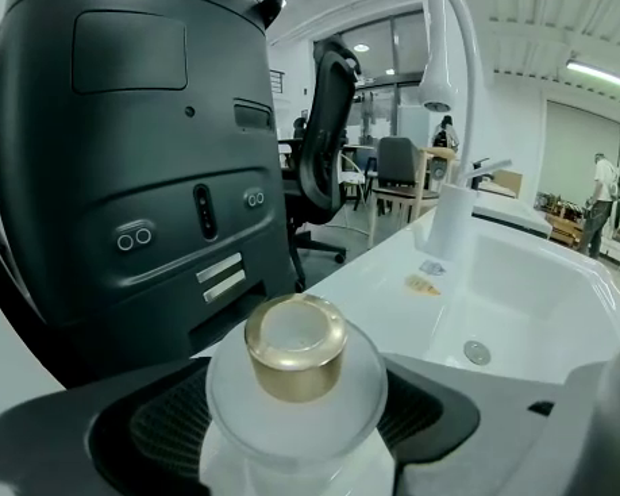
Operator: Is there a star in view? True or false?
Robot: False
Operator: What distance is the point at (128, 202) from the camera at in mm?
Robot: The depth is 204 millimetres.
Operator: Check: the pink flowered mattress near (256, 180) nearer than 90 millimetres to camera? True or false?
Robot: No pink flowered mattress in view, so I can't say.
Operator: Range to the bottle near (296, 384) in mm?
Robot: I'd say 48 millimetres.
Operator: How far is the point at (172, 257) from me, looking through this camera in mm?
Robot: Roughly 268 millimetres.
